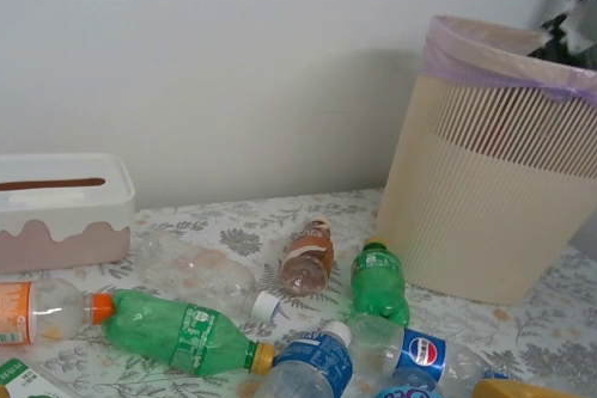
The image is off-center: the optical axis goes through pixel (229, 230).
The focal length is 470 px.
- x, y, z in inches of the long green bottle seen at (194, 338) relative to the camera (x forward, y left, z up)?
= 16.6, 1.3, -3.8
